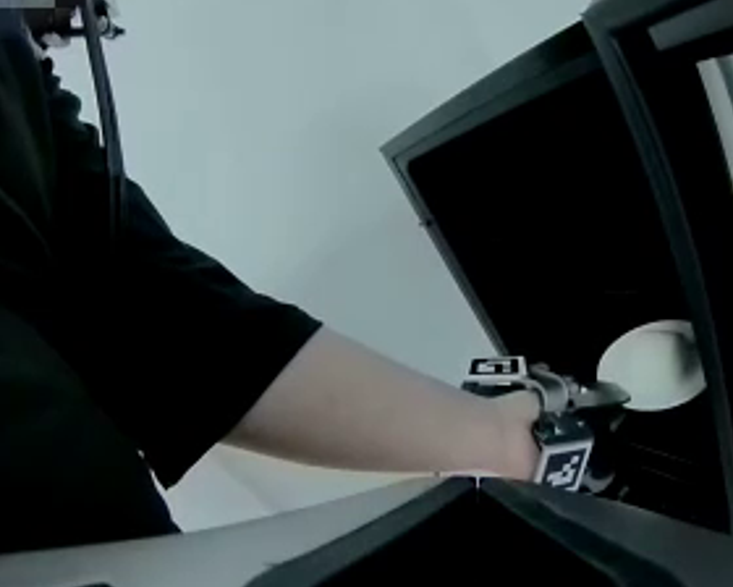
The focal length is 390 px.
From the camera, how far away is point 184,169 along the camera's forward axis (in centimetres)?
71.6

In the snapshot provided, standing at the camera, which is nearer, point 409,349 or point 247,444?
point 247,444

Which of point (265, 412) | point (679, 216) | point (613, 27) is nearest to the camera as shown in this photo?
point (613, 27)

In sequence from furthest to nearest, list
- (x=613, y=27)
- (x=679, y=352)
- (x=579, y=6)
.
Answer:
(x=579, y=6) → (x=679, y=352) → (x=613, y=27)

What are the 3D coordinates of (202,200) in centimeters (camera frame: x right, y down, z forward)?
(-30.5, -16.7, 73.0)

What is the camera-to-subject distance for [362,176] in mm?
809

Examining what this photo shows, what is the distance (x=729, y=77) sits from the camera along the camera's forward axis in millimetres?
97

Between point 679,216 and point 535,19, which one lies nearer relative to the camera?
point 679,216

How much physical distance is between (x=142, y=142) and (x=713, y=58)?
0.82 metres

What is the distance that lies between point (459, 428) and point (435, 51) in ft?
2.80

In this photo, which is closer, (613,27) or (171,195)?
(613,27)

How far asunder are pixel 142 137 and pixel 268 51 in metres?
0.29

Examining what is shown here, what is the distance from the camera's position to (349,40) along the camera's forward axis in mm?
771

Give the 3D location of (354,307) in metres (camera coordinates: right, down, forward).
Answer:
(-0.025, 0.029, 0.826)

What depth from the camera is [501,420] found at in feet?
1.03

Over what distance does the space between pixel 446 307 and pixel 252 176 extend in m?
0.49

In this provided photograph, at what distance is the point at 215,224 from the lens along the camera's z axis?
2.428 ft

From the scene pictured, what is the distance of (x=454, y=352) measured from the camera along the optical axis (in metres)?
0.89

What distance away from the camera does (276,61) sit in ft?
2.42

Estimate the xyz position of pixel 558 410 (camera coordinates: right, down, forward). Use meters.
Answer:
(0.168, 0.107, 0.318)

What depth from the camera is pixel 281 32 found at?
73.3cm

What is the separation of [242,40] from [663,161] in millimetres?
818

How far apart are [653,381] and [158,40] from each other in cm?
97.8
